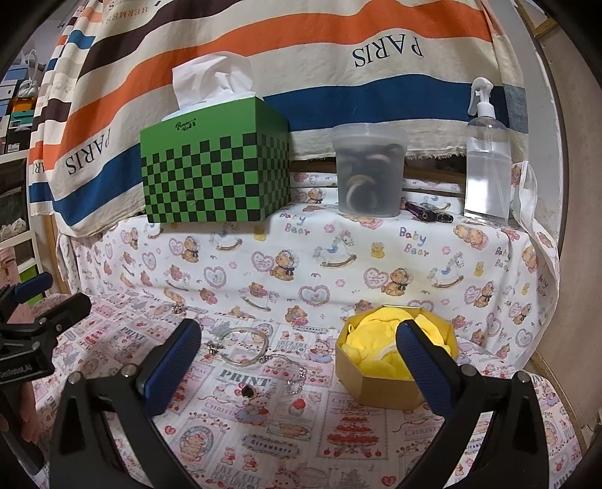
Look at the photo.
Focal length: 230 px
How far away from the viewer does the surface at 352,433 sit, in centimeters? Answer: I'd say 13.7 cm.
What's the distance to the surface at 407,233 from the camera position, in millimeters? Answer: It's about 218 mm away.
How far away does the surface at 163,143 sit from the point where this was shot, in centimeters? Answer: That's 21.8 cm.
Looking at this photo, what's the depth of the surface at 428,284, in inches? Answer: It's about 8.9 in away.
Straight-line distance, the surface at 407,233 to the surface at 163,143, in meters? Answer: 0.295 m or so.
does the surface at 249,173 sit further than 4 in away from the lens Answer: yep
